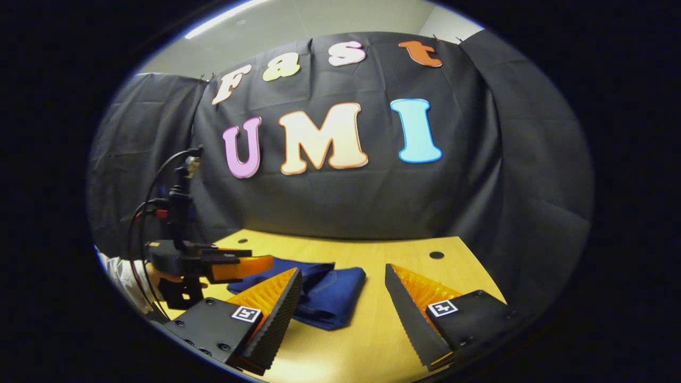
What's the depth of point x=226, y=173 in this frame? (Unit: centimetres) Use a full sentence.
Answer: The depth of point x=226, y=173 is 76.8 cm.
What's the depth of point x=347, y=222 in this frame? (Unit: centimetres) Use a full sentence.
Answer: The depth of point x=347, y=222 is 69.1 cm.
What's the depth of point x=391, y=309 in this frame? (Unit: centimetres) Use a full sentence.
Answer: The depth of point x=391, y=309 is 30.1 cm.
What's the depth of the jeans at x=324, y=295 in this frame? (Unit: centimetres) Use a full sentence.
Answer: The depth of the jeans at x=324, y=295 is 32.0 cm.
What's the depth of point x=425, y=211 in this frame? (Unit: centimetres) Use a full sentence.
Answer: The depth of point x=425, y=211 is 60.1 cm.
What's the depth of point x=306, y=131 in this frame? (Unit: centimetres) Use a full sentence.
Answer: The depth of point x=306, y=131 is 65.6 cm.
